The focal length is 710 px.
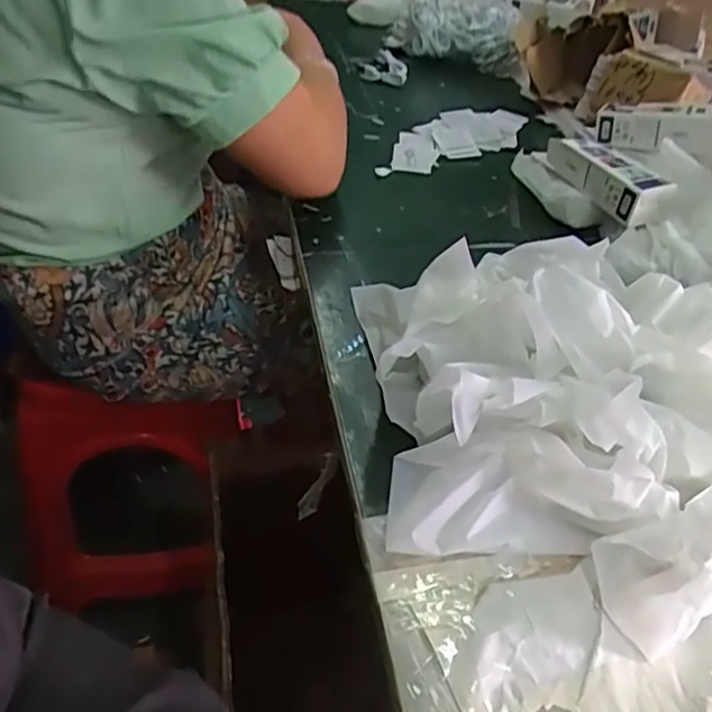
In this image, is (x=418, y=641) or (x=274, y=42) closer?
(x=418, y=641)

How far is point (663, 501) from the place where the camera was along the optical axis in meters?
0.42

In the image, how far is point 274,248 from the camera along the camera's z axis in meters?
0.71

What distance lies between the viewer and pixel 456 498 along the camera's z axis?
17.02 inches

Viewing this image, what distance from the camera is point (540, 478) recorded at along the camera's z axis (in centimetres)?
42.8

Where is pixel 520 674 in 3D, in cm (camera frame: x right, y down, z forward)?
(8.9, 17.2, 38.1)

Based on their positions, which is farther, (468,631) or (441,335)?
(441,335)

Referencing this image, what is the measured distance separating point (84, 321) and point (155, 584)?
47.4cm

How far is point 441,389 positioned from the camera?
0.44 metres

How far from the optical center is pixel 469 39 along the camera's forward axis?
109.6 cm

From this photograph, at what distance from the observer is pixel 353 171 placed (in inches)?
31.56

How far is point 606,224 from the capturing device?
74.5cm

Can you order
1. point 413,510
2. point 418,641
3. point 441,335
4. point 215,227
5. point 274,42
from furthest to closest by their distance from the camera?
point 215,227
point 274,42
point 441,335
point 413,510
point 418,641

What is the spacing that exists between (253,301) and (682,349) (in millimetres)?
511

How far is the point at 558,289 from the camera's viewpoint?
48.5cm

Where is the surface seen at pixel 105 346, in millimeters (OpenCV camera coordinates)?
(-281, -11, 797)

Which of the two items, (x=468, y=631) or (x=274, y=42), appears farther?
(x=274, y=42)

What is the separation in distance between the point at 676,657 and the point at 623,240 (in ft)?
1.37

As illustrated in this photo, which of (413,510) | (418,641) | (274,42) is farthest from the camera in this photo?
(274,42)

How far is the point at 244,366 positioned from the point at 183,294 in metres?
0.11

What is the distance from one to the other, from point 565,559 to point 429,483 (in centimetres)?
9.6

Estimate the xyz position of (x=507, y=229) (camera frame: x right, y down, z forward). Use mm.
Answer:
(164, -137, 763)
